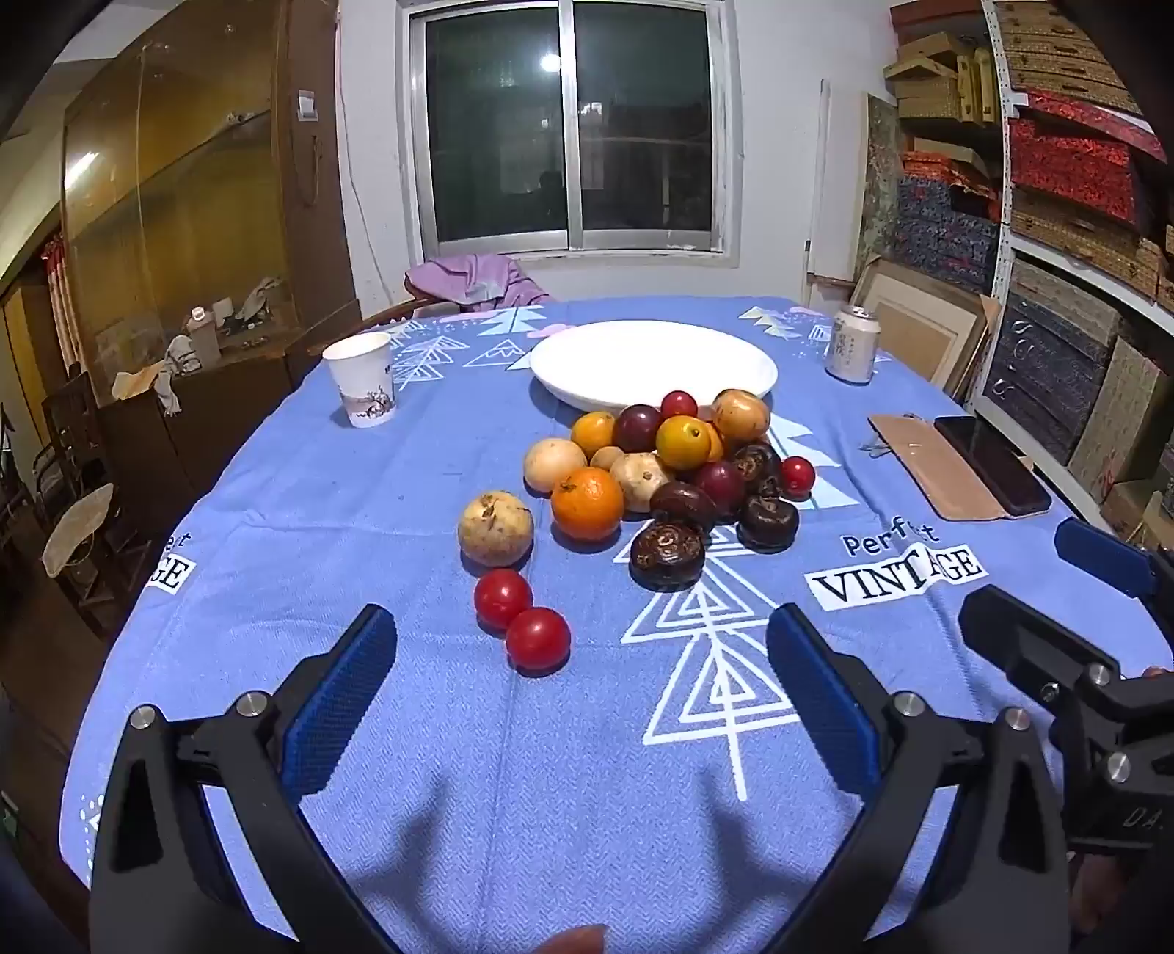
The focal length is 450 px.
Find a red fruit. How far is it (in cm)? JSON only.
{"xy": [540, 634], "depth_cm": 20.2}
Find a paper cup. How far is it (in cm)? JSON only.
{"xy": [360, 359], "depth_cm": 38.3}
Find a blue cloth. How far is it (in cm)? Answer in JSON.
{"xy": [650, 789], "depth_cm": 15.5}
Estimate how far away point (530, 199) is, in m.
1.414
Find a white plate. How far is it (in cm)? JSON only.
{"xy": [609, 365], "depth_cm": 50.8}
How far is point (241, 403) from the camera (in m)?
0.992
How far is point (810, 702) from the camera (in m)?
0.081
